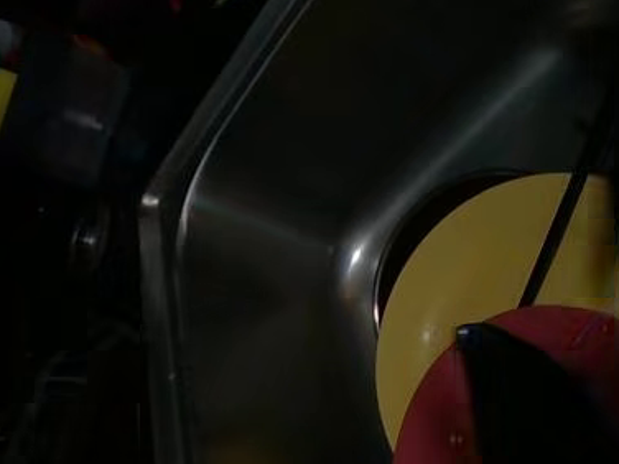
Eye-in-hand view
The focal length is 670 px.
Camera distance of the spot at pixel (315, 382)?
Approx. 49.2 cm.
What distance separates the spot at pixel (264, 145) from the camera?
Approx. 48.5 cm.
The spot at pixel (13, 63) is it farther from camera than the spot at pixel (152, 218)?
Yep.
